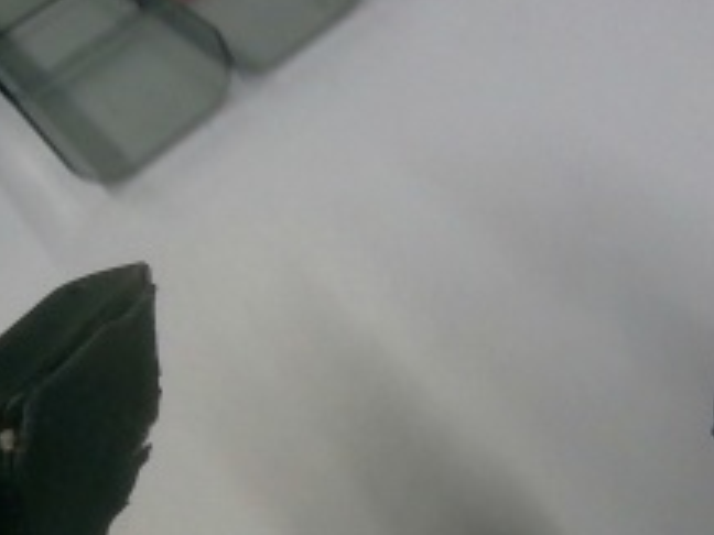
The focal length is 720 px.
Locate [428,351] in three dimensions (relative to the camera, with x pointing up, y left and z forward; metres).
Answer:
(-0.020, -0.017, 0.172)

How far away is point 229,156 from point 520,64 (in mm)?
94

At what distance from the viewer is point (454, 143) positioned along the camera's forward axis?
206mm

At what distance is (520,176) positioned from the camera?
7.65 inches

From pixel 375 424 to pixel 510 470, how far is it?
0.032 m

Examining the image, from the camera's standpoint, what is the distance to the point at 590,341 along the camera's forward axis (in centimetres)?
16.4

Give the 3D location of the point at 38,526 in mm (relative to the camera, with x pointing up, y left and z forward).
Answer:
(-24, 29, 66)

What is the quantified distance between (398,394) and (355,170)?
73 millimetres

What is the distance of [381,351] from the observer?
0.175 m

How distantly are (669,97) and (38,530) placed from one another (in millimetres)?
189

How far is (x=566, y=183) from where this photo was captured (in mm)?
190

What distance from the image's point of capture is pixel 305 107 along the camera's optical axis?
230 millimetres

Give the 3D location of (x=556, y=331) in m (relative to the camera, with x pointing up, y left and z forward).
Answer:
(-0.015, -0.047, 0.167)

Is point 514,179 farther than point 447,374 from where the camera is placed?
Yes

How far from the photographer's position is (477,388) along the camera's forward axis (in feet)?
0.538

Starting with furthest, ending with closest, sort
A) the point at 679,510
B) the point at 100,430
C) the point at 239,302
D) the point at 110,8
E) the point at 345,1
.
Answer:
the point at 110,8
the point at 345,1
the point at 239,302
the point at 679,510
the point at 100,430

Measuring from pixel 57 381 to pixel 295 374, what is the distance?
10.9 centimetres

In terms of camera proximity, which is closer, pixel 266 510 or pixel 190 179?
pixel 266 510

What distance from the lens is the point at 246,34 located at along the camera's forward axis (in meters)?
0.228

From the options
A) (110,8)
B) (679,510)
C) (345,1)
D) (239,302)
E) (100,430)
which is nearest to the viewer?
(100,430)

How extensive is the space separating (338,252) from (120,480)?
0.388 ft

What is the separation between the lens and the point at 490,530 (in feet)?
0.480

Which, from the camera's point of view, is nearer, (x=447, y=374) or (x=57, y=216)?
(x=447, y=374)
